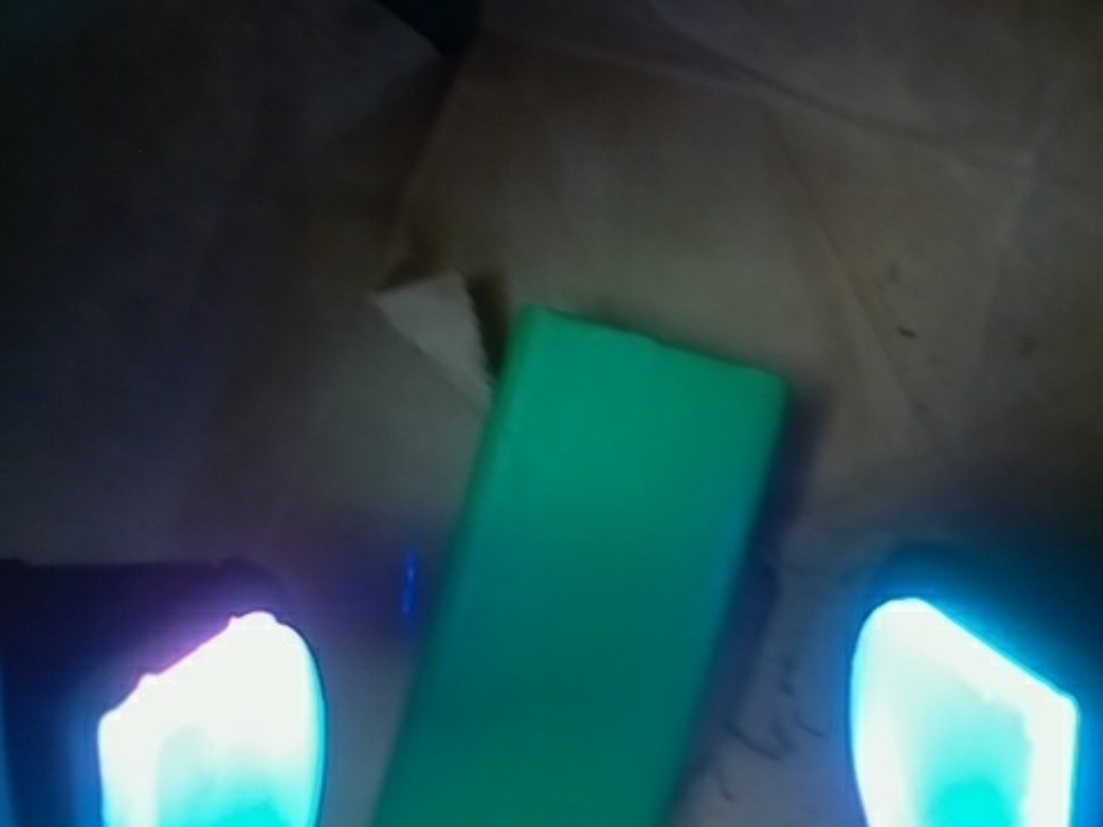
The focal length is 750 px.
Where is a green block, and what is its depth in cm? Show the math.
Pixel: (614, 499)
Edges: (446, 581), (711, 658)
Apparent size = sqrt((711 - 446)**2 + (658 - 581)**2) = 276 px
Actual size ~ 2.8 cm
Distance = focal length * actual size / apparent size = 750 * 2.8 / 276 = 7.6 cm
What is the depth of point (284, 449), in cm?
10.2
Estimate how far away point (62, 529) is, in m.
0.10
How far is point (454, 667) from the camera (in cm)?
7.8
